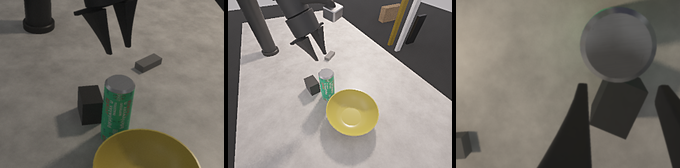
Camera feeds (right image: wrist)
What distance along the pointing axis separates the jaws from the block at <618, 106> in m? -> 0.099 m
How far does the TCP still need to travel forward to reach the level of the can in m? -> 0.057 m
